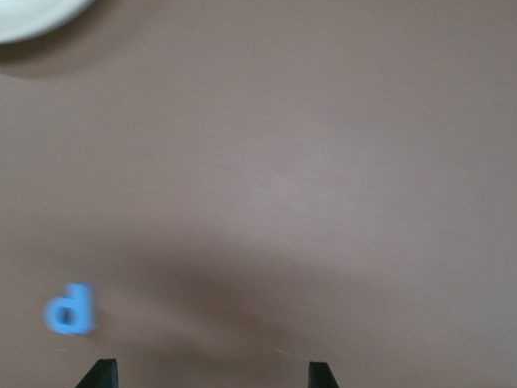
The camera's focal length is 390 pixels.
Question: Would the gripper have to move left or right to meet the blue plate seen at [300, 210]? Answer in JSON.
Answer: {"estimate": null}

Question: What's the lateral misalignment of the blue d-shaped letter seen at [70, 310] relative to the jaws, in centimetres? Answer in JSON. Use signs: + is right.
Answer: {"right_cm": -10.3}

